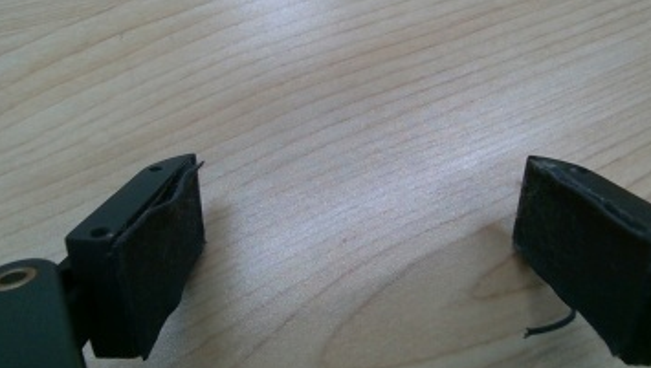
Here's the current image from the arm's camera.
Between the spot at pixel [556, 222] and the spot at pixel [441, 105], how far is it?
a) 60 mm
b) 148 mm
c) 94 mm
a

whats closer to the camera the spot at pixel [514, 0] or the spot at pixel [472, 112]
a) the spot at pixel [472, 112]
b) the spot at pixel [514, 0]
a

Quick one: depth of the spot at pixel [441, 105]?
a) 63 mm
b) 31 mm
c) 129 mm
c

Please tell me the depth of the spot at pixel [556, 222] as seen from the camera.
a) 12 mm
b) 81 mm
c) 23 mm
d) 43 mm
b

What's the depth to the spot at pixel [446, 149]?
a) 74 mm
b) 122 mm
b

Estimate how far the spot at pixel [446, 149] lies from the spot at pixel [242, 162] in the physical scene.
a) 62 mm
b) 130 mm
c) 569 mm
d) 272 mm
a

